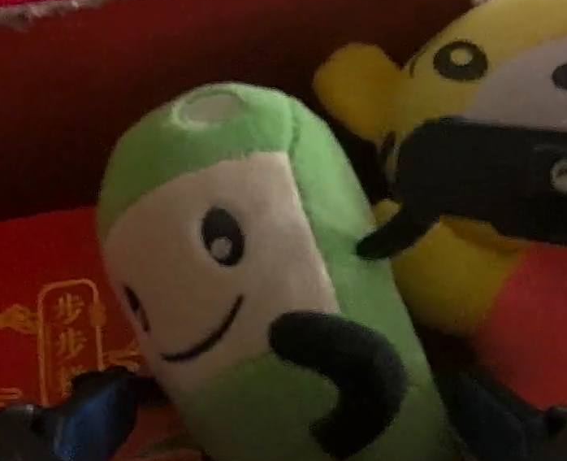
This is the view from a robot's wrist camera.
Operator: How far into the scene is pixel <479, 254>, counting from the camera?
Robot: 16.3 cm
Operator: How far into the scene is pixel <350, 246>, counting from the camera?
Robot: 14.1 cm
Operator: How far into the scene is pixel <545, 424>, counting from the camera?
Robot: 9.6 cm
